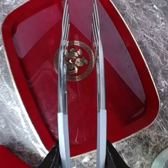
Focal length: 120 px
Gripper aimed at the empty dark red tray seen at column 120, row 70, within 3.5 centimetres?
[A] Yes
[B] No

[B] No

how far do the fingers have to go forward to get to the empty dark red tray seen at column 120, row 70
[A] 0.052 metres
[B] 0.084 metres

[B] 0.084 metres

